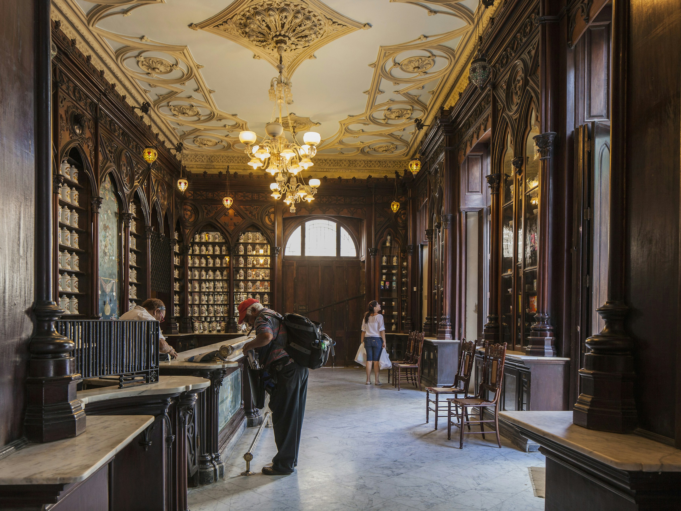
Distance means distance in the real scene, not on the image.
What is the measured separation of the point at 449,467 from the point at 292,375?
1.70 meters

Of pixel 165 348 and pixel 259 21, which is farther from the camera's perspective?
pixel 259 21

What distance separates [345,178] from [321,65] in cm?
545

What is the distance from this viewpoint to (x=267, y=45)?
24.5ft

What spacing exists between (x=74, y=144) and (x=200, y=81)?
8.29 feet

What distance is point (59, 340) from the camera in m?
2.11

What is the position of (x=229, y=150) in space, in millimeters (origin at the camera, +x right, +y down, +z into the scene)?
(-2692, -2551, 12953)

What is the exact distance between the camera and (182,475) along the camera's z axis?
3.62 metres

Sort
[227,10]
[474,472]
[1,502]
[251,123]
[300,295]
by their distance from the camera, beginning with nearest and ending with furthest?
[1,502] < [474,472] < [227,10] < [251,123] < [300,295]

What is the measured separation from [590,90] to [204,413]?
459cm

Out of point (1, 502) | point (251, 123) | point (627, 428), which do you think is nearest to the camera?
point (1, 502)

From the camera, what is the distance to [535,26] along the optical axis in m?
5.61

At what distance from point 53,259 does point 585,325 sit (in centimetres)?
572

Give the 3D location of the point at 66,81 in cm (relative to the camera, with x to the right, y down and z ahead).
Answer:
(-346, -219, 670)

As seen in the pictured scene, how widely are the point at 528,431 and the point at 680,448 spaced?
0.58 m

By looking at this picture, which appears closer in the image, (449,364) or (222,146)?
(449,364)

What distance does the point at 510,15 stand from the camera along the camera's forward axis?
240 inches

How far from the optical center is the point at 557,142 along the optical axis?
5.29 metres

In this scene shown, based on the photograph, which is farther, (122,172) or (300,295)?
(300,295)

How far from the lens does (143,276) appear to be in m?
10.2

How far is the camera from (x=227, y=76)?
8.56m

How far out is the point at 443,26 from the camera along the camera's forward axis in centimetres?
703

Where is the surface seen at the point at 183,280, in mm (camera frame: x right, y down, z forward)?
(-3793, 609, 12886)
